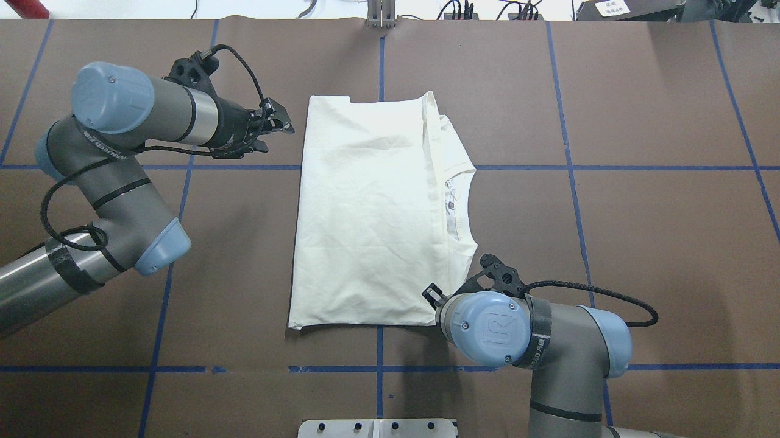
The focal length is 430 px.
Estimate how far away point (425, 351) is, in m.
0.767
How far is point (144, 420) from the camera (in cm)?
72.1
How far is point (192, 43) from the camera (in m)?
1.012
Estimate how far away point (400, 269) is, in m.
0.814
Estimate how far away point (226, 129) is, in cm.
59.8
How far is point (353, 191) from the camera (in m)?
0.867
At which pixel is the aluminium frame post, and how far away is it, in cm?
(381, 14), 99.2 cm
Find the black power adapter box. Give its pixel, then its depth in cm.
(588, 10), 112.2 cm
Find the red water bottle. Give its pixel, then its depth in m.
(26, 9), 1.123 m
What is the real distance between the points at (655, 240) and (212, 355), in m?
0.876
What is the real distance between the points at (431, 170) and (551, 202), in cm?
25.4
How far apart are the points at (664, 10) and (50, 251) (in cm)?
139.3
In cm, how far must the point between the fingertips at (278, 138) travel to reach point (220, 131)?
16.9
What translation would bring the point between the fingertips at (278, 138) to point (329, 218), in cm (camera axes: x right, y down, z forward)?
8.0, 14.4, 8.0
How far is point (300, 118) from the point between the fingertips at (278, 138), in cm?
18.9
